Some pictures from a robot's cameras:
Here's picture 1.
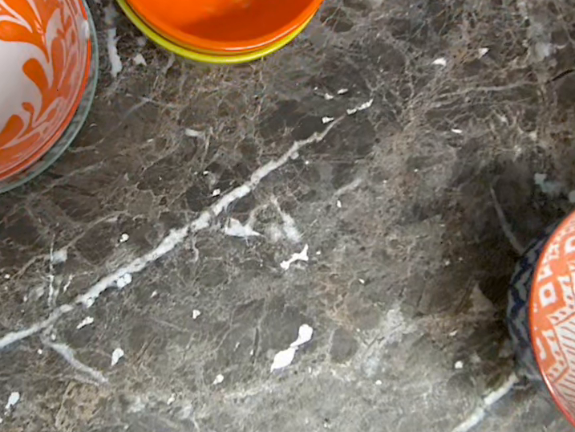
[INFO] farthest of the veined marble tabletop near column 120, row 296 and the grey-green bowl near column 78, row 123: the veined marble tabletop
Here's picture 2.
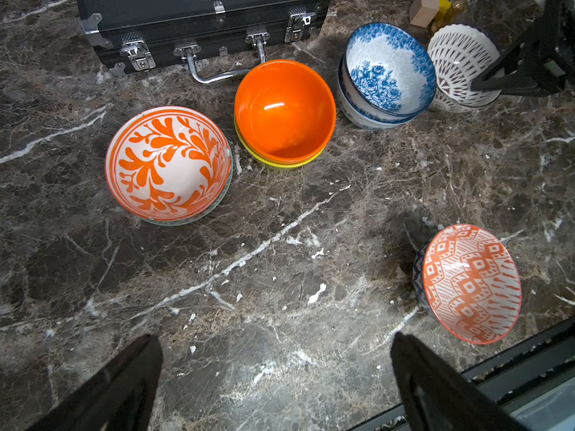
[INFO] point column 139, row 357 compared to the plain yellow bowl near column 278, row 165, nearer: point column 139, row 357
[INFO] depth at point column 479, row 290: 30.5 cm
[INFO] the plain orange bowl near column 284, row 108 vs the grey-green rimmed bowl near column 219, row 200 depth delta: 5.8 cm
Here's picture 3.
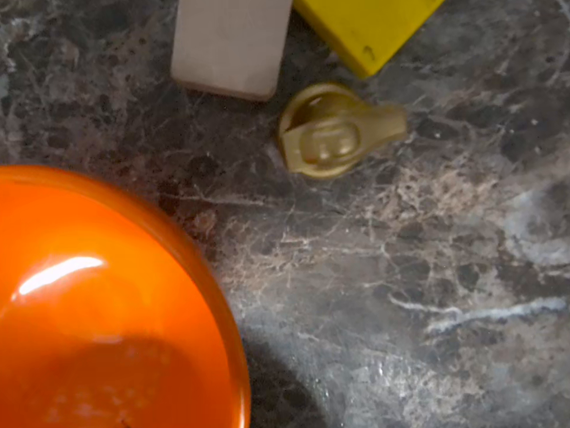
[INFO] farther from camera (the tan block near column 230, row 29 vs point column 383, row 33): point column 383, row 33
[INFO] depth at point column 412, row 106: 14.7 cm
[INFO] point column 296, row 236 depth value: 15.2 cm
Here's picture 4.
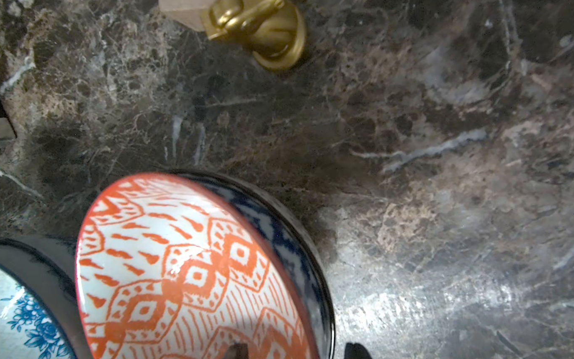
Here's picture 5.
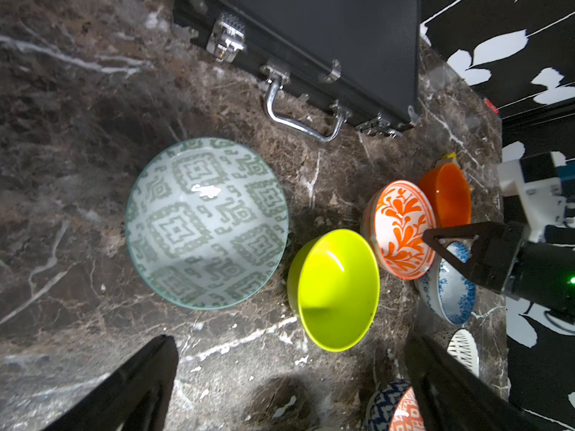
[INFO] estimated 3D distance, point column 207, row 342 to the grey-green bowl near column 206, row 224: 10.1 cm
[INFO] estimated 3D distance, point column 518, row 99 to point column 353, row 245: 70.2 cm
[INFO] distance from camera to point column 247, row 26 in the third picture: 10.7 cm
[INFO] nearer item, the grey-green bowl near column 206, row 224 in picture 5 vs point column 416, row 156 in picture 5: the grey-green bowl near column 206, row 224 in picture 5
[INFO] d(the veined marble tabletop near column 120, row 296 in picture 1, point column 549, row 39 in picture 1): 29.7 cm
